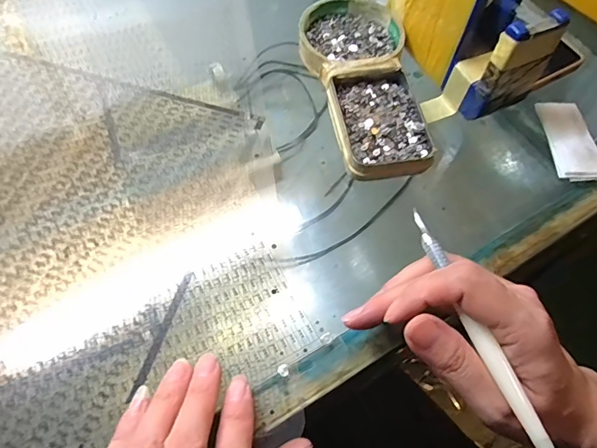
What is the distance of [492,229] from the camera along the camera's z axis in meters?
0.544

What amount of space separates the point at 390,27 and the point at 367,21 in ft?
0.069

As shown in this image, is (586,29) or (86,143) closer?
(86,143)

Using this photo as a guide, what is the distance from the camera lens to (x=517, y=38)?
255mm

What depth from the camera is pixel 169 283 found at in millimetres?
254

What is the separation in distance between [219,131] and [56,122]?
11.3cm

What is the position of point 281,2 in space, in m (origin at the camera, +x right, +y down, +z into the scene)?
(-0.026, -0.370, 0.727)

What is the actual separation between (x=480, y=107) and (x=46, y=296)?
0.305 m

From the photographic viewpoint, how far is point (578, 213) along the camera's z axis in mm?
291

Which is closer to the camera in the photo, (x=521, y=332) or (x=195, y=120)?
(x=521, y=332)

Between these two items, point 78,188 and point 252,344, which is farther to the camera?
point 78,188

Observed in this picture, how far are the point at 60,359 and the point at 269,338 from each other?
0.355 feet

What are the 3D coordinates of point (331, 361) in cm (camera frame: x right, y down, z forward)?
(1.9, 7.6, 23.9)

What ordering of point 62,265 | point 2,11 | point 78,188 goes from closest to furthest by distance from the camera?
point 62,265
point 78,188
point 2,11

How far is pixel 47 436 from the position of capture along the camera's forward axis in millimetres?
216

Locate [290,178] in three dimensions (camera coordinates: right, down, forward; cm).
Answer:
(-0.7, -5.2, 49.7)

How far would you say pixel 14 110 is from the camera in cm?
32.0

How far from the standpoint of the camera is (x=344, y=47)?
1.138 ft

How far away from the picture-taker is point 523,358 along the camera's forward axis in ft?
0.627

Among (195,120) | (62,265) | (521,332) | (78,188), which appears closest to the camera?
(521,332)

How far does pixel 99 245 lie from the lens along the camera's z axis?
0.878 feet

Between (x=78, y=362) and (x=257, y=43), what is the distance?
23.79 inches

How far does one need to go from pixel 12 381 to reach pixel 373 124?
0.261m
